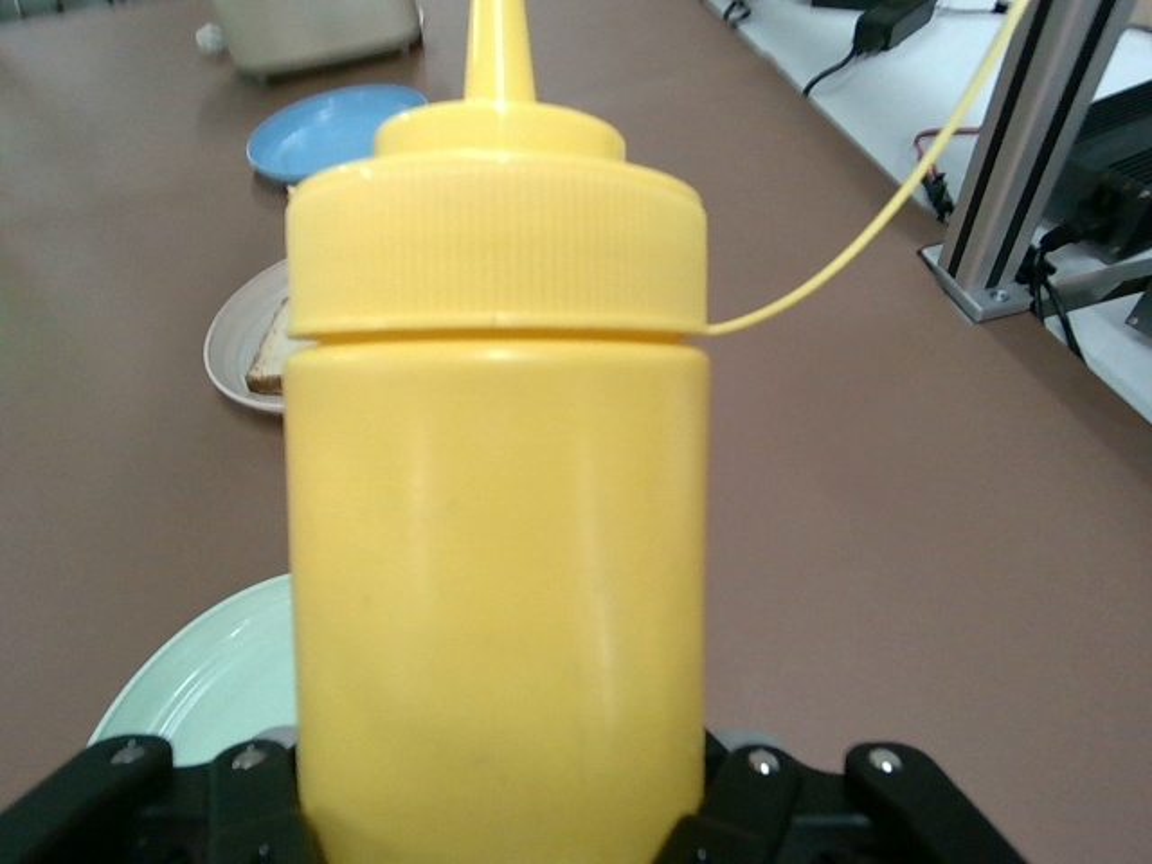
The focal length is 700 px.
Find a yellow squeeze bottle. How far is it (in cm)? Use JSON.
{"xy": [497, 396], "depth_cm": 7.7}
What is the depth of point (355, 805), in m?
0.090
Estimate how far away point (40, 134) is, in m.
0.894
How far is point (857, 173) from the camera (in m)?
0.619
